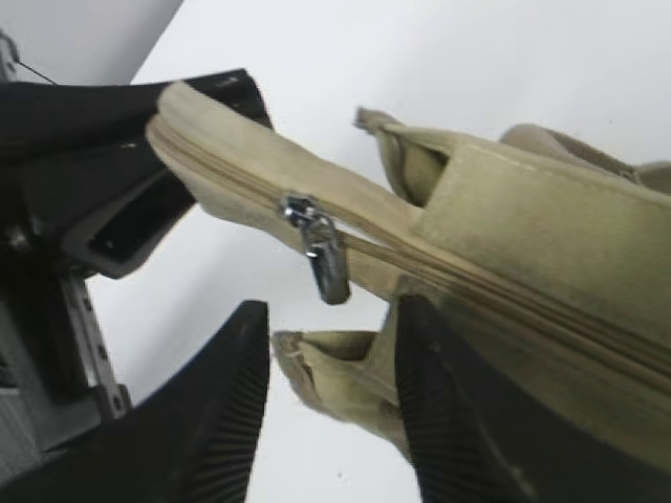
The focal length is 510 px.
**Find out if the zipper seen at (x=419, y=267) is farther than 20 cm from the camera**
No.

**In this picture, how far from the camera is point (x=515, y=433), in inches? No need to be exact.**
It's roughly 3 in from the lens.

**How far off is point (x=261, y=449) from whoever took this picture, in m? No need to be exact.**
About 0.37 m.

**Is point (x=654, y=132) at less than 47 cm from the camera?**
Yes.

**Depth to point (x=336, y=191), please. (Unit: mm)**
Close to 138 mm.

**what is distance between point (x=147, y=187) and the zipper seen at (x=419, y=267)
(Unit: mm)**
Straight line: 83 mm.

